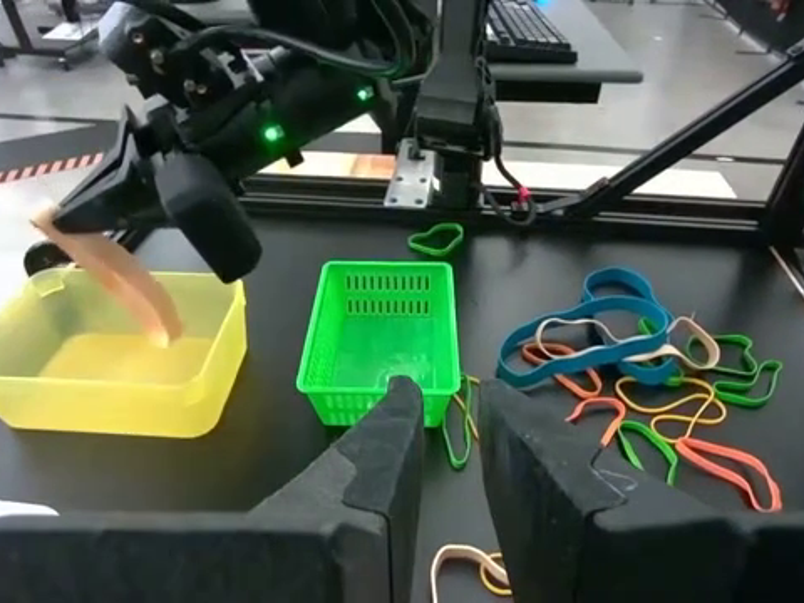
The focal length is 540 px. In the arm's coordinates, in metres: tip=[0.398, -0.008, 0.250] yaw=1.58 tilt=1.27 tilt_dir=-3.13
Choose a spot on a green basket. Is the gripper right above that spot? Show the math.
Green basket: at (384, 312)
Going straight down, the gripper lands: below the image
Offset right in the image ≈ -0.026 m
Offset up in the image ≈ 0.320 m
Image right, in the arm's axes = (cos(yaw), sin(yaw)) = (cos(1.58), sin(1.58)) = (-0.009, 1.000)
Image up, in the arm's axes = (-sin(yaw), cos(yaw)) = (-1.000, -0.009)
Move = offset right · image right + offset up · image up = -0.026 · (-0.009, 1.000) + 0.320 · (-1.000, -0.009) = (-0.320, -0.029) m
New position = tip + move = (0.398, -0.008) + (-0.320, -0.029) = (0.078, -0.037) m
Length of the move = √((-0.320)² + (-0.029)²) = 0.321 m
Lined up (within 0.02 m)? 0.321 ≥ 0.02, so no
